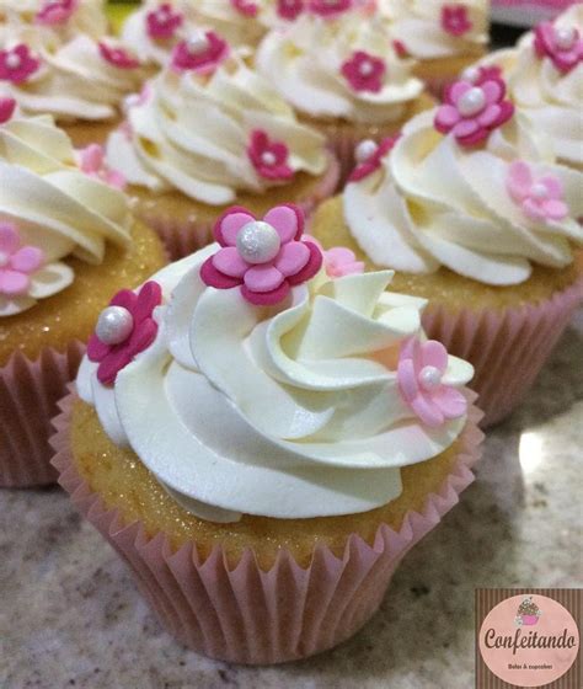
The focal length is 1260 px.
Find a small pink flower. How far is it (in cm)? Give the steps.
Pixel: (262, 254)
Endpoints: (203, 263), (316, 246)
Span in the image = sqrt((316 - 203)^2 + (263 - 246)^2) = 114 px
Physical span: about 1.8 cm
Depth = focal length * physical span / span in the image = 1260 * 1.8 / 114 = 19.9 cm
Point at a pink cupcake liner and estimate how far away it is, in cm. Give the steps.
Pixel: (251, 591)
Endpoints: (133, 572), (439, 521)
Span in the image = sqrt((439 - 133)^2 + (572 - 521)^2) = 310 px
Physical span: about 5.3 cm
Depth = focal length * physical span / span in the image = 1260 * 5.3 / 310 = 21.5 cm
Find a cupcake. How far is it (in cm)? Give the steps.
Pixel: (267, 442)
Endpoints: (237, 660), (297, 209)
Span in the image = sqrt((297 - 237)^2 + (660 - 209)^2) = 455 px
Physical span: about 7.4 cm
Depth = focal length * physical span / span in the image = 1260 * 7.4 / 455 = 20.5 cm
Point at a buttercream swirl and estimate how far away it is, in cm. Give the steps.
Pixel: (273, 396)
Endpoints: (81, 396), (465, 382)
Span in the image = sqrt((465 - 81)^2 + (396 - 382)^2) = 384 px
Physical span: about 6.1 cm
Depth = focal length * physical span / span in the image = 1260 * 6.1 / 384 = 20.0 cm
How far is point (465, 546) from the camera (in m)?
0.25
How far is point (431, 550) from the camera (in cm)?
25.0
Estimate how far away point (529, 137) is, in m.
0.27
